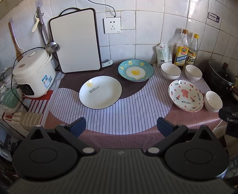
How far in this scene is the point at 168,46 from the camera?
57.3 cm

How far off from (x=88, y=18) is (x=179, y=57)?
1.774ft

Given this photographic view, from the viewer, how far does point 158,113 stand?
1.413ft

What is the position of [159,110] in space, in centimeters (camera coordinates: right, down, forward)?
(16.7, 7.5, 44.3)

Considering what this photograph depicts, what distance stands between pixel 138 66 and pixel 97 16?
36.9 cm

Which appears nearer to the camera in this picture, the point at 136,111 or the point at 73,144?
the point at 73,144

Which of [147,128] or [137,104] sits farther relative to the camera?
[137,104]

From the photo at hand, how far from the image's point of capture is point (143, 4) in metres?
0.406

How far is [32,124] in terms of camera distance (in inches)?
16.15

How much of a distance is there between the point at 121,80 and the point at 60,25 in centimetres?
45.2

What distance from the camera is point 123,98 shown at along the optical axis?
1.608 feet

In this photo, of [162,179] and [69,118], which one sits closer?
[162,179]

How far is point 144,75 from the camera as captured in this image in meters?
0.583

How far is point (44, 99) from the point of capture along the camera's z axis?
20.22 inches

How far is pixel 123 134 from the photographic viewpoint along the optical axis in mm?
387

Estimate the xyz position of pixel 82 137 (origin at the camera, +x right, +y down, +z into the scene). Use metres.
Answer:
(-0.150, 0.182, 0.405)

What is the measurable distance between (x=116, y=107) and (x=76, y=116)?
179 mm
